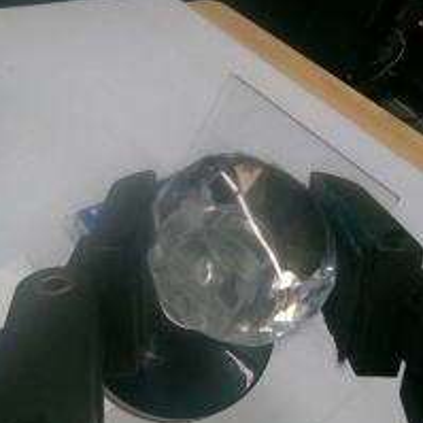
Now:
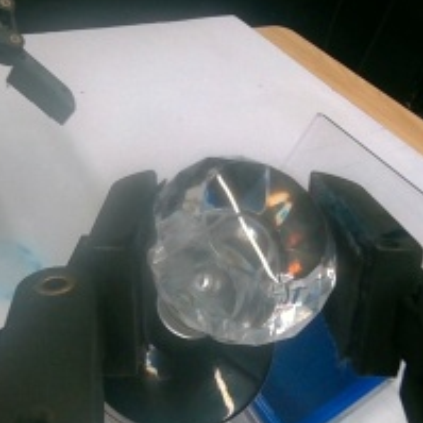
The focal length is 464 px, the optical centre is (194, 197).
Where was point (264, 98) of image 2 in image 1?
[194, 69]
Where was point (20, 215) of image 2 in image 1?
out of view
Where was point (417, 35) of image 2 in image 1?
[352, 8]
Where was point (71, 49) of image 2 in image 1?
out of view
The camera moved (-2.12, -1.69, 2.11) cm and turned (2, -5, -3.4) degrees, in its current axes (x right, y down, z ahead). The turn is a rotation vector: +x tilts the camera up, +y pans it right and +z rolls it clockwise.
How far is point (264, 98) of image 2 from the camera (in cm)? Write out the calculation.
In image 1: (194, 69)
Lens distortion: small
With the camera's turn undone = (194, 69) rotated by (-2, 5, 3.4) degrees = (241, 87)
Disparity in x = 241 - 264 = -23 px
Pixels from centre = 241 - 194 = 47 px
Depth = (focal length * move right - pixels from centre * move ahead) / disparity = (464 * (-2.12) - 47 * 2.11) / (-23) = (-983.68 - 99.17) / (-23) = -1082.85 / (-23) = 47.1 cm
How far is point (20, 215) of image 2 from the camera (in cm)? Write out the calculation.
In image 1: out of view, so can't triangulate
Estimated depth ~ 30.9 cm
